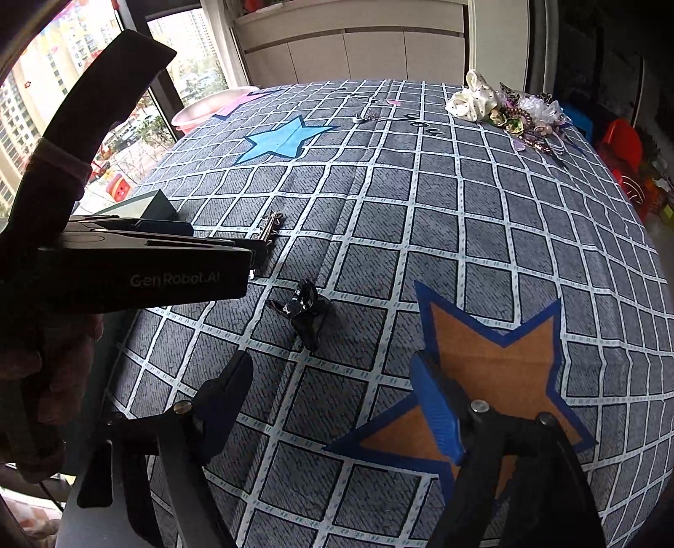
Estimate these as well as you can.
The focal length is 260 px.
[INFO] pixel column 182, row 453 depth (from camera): 53 millimetres
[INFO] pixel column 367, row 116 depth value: 276 millimetres
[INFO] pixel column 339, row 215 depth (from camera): 187 millimetres
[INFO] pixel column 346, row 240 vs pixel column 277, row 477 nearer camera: pixel column 277, row 477
